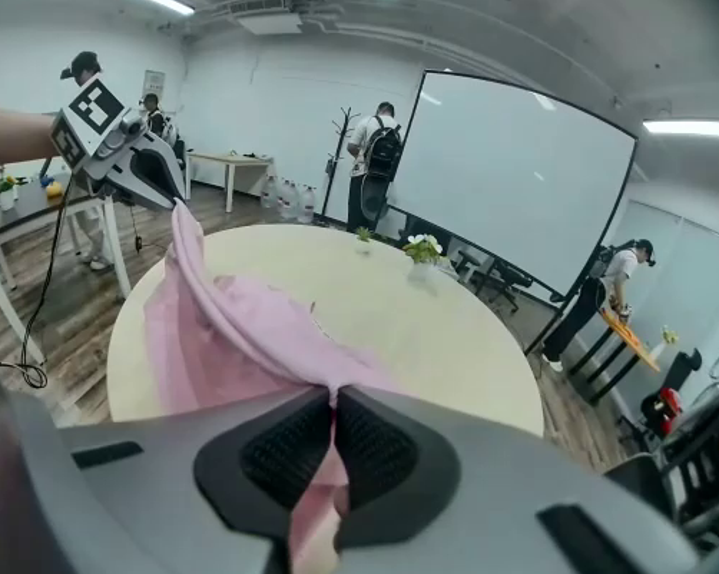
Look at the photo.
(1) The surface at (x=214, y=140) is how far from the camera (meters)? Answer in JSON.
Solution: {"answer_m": 2.97}
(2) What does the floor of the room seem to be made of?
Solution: Wood or wood-look planks
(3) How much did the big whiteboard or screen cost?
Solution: I can't tell its price from the photo.
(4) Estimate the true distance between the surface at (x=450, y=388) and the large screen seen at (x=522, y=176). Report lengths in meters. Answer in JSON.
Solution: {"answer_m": 1.09}
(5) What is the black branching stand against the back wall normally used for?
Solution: Hanging coats and hats
